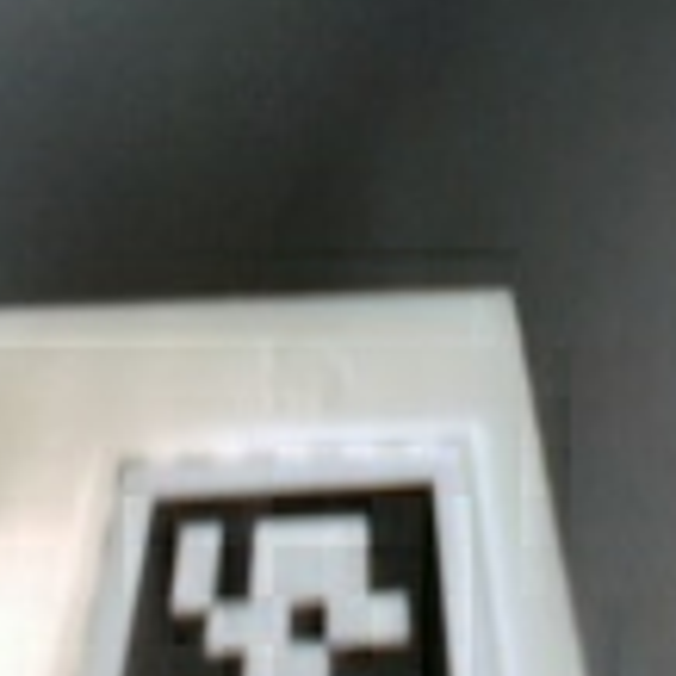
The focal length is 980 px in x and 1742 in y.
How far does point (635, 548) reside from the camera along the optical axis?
0.410 ft

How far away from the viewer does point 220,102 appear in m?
0.117

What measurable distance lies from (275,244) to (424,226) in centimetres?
1.8

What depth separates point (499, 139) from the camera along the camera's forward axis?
0.374 ft

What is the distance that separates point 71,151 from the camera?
0.121 metres

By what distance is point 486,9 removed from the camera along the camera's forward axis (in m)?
0.111

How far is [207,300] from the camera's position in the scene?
0.124 meters

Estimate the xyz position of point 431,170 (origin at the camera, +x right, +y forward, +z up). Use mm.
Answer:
(11, 116, 11)

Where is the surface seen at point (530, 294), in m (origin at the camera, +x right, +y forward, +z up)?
(0.023, 0.118, 0.003)

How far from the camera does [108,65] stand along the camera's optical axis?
11.8 centimetres

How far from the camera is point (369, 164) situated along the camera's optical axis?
11.7cm

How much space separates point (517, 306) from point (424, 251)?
0.012m

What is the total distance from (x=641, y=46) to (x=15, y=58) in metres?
0.074

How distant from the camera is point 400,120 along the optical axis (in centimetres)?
11.5

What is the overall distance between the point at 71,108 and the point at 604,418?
0.226 ft

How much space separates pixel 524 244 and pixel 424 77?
17 mm

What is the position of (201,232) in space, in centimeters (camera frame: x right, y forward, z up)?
(-1.7, 12.2, 0.7)

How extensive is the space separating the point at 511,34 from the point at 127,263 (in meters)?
0.050
